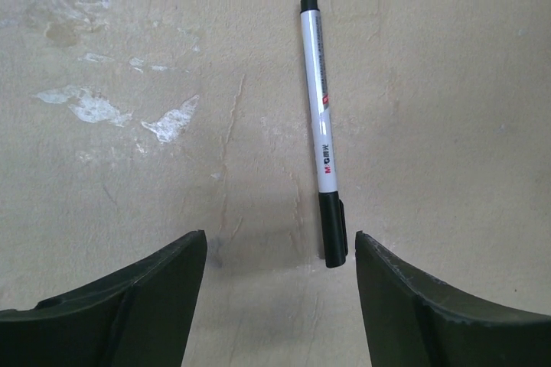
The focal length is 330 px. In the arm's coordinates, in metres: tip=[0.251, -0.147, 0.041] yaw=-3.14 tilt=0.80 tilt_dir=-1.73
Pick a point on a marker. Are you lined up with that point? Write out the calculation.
Marker: pixel (332, 213)
Where the gripper would land if lowered vertically: (270, 226)
Error right in the image ≈ 0.033 m
Error up in the image ≈ 0.008 m
Image right, in the arm's axes = (cos(yaw), sin(yaw)) = (cos(-3.14), sin(-3.14)) = (-1.000, -0.002)
Image up, in the arm's axes = (-sin(yaw), cos(yaw)) = (0.002, -1.000)
Move = error right × image right + error up × image up = 0.033 × (-1.000, -0.002) + 0.008 × (0.002, -1.000) = (-0.033, -0.008) m
Target = tip + move = (0.251, -0.147) + (-0.033, -0.008) = (0.218, -0.155) m
Length of the move = √((-0.033)² + (-0.008)²) = 0.034 m
Lined up (within 0.02 m)? 0.034 ≥ 0.02, so no
